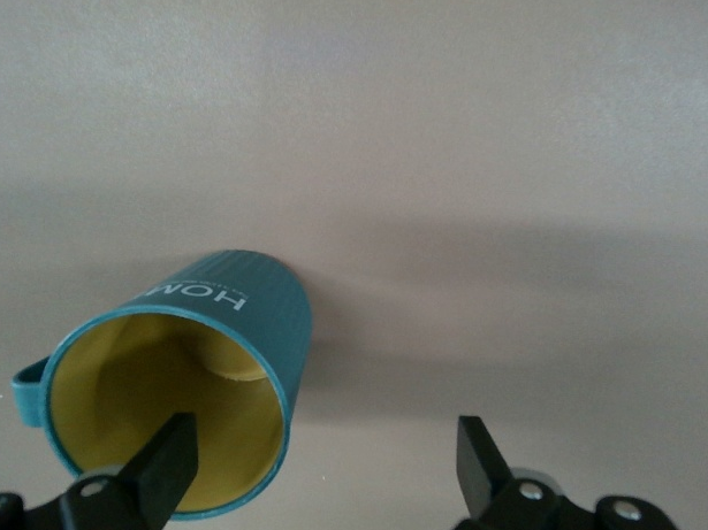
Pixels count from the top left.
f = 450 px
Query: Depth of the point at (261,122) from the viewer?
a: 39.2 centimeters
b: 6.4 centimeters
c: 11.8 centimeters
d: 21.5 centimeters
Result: d
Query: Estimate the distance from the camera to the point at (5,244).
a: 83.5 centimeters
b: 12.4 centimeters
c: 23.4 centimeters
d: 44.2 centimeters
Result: c
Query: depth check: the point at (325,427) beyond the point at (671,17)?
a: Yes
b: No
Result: a
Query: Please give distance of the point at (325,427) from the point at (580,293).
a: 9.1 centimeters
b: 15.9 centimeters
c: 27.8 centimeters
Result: b
